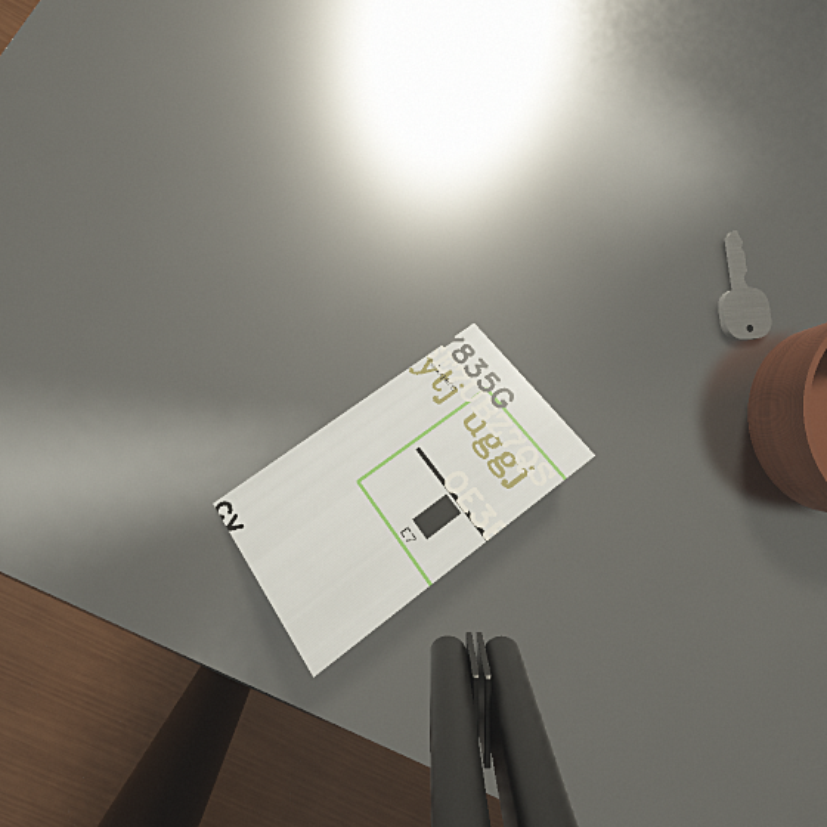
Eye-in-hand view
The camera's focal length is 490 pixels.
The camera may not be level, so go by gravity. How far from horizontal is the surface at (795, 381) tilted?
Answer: 88 deg
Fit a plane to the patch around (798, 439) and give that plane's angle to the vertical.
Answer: 2 deg
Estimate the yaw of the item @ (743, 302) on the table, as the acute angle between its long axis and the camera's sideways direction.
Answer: 84 deg
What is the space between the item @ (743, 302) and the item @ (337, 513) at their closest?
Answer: 0.11 m
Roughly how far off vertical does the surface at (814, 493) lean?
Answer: 4 deg
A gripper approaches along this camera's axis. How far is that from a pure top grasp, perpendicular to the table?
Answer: 9 deg
